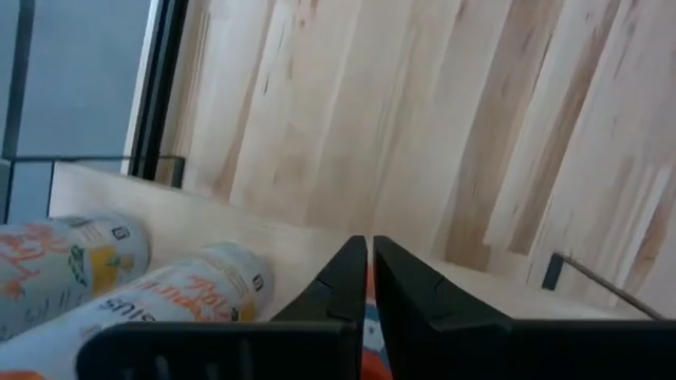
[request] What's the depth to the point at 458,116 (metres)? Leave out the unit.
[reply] 0.33
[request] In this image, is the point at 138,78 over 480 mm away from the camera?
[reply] No.
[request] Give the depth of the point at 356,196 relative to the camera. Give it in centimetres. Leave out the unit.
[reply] 35
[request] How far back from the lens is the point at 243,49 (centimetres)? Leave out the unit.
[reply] 36
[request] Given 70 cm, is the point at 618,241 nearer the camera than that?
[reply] Yes.
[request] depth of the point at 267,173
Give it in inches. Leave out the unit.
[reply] 14
